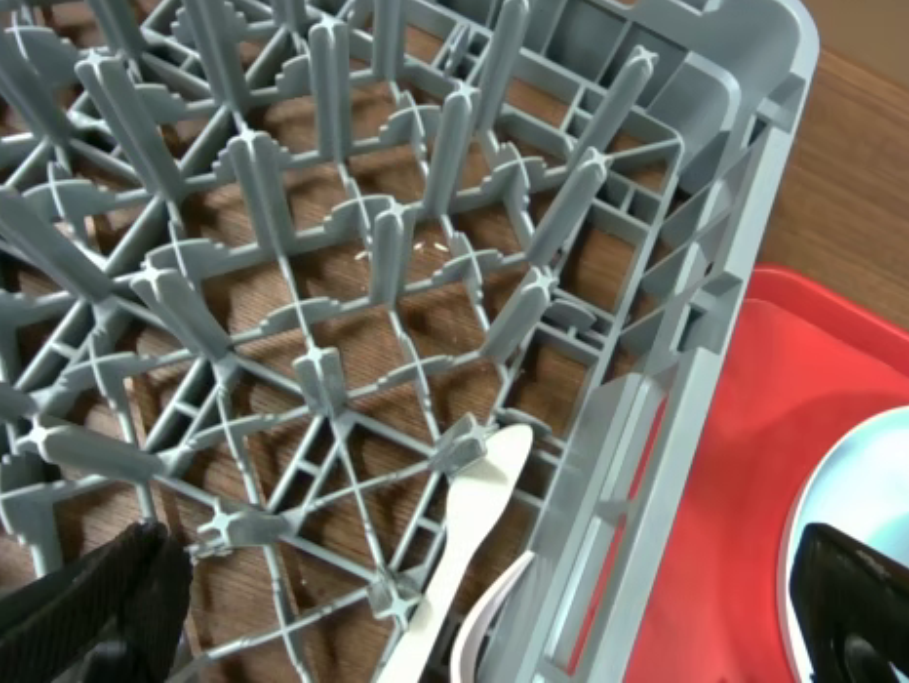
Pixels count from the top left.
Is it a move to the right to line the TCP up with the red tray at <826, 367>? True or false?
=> true
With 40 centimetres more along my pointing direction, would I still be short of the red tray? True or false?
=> false
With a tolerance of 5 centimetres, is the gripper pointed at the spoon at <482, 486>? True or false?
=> false
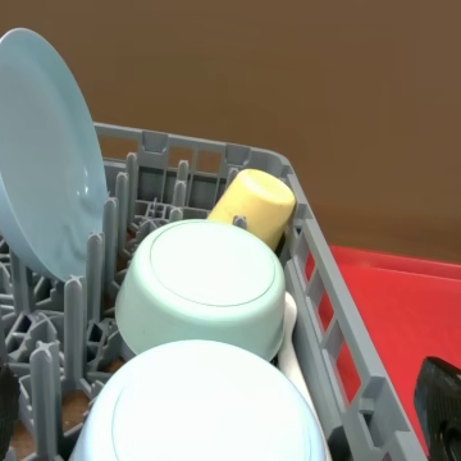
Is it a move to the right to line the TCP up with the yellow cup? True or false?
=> true
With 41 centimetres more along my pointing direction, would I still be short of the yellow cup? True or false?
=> false
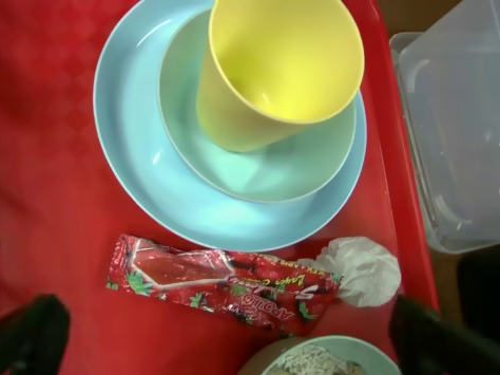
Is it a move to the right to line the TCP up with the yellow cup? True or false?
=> true
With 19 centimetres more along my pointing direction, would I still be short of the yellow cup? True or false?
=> false
